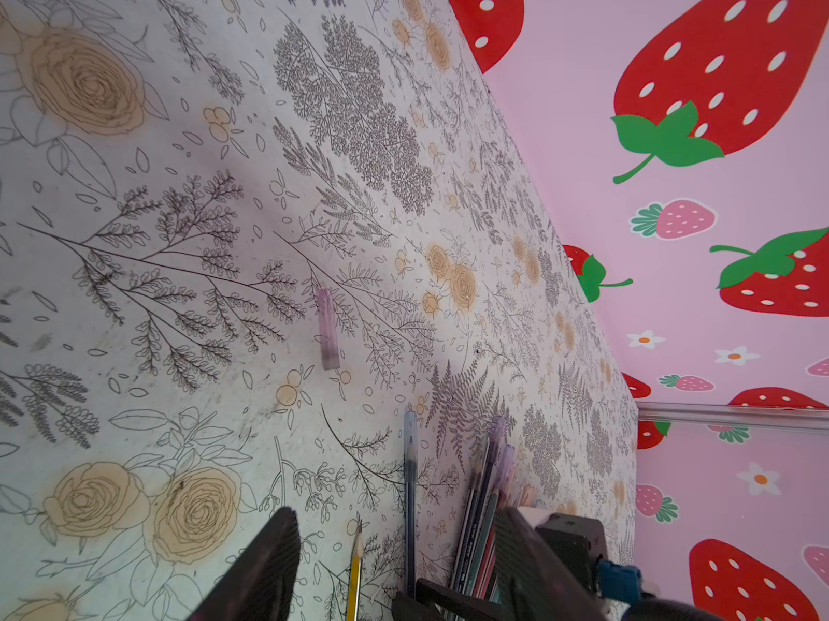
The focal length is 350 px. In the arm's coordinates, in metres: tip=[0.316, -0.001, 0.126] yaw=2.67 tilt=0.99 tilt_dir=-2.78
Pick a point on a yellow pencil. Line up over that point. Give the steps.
Yellow pencil: pixel (359, 542)
Where the gripper would land: (236, 462)
Gap right in the picture ≈ 0.080 m
Gap up in the picture ≈ -0.053 m
Picture right, in the arm's axes = (cos(yaw), sin(yaw)) = (cos(2.67), sin(2.67)) = (-0.891, 0.454)
Picture up, in the arm's axes = (-sin(yaw), cos(yaw)) = (-0.454, -0.891)
Move = gap right × picture right + gap up × picture up = 0.080 × (-0.891, 0.454) + (-0.053) × (-0.454, -0.891) = (-0.047, 0.084) m
Target = tip + move = (0.316, -0.001) + (-0.047, 0.084) = (0.269, 0.083) m
Length of the move = √((-0.047)² + 0.084²) = 0.096 m
Lined up before moving (within 0.02 m)? 0.096 ≥ 0.02, so no
